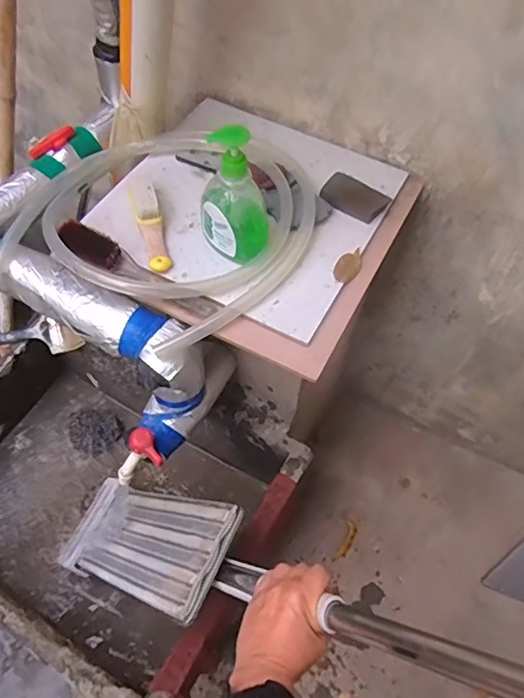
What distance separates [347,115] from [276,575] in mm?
635

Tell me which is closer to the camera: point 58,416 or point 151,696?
point 151,696

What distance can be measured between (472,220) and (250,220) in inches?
14.54

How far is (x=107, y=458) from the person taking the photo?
108.0cm

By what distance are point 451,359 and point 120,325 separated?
69.3 centimetres

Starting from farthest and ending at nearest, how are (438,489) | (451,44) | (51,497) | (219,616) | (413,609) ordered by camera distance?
(438,489) → (413,609) → (51,497) → (219,616) → (451,44)

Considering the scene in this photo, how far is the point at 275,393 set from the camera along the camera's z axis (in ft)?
2.851

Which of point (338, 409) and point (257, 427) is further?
point (338, 409)

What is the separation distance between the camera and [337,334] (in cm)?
68.4

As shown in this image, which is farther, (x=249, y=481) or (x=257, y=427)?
(x=249, y=481)

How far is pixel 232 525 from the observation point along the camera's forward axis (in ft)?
2.181

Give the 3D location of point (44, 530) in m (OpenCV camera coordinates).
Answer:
(-0.394, 0.328, 1.003)

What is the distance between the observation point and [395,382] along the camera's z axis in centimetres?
125.3

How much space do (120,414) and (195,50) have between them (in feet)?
2.197

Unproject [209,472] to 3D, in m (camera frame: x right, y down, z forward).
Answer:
(-0.102, 0.240, 1.079)

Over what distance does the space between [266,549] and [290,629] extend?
716mm

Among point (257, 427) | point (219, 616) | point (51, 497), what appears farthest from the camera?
point (51, 497)

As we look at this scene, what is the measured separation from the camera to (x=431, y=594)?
115.8 centimetres

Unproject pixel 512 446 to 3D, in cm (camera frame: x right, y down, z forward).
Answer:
(56.5, 22.0, 124.7)

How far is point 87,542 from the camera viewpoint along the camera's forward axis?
91.4cm

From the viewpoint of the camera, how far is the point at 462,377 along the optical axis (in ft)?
3.698

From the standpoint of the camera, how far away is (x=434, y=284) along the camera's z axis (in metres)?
0.982

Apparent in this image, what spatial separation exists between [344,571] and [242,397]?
0.525 metres
